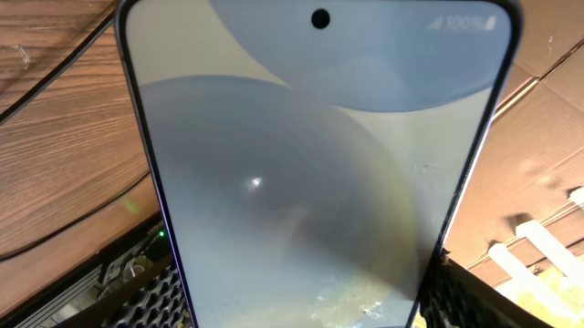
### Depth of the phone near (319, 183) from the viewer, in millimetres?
About 70 millimetres.

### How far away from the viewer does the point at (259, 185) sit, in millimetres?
It's roughly 70 millimetres from the lens.

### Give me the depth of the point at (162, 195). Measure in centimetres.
Somewhere near 7.3 centimetres.

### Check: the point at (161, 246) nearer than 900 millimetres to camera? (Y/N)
Y

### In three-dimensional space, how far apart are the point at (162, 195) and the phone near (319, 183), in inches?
It comes to 1.5 inches.

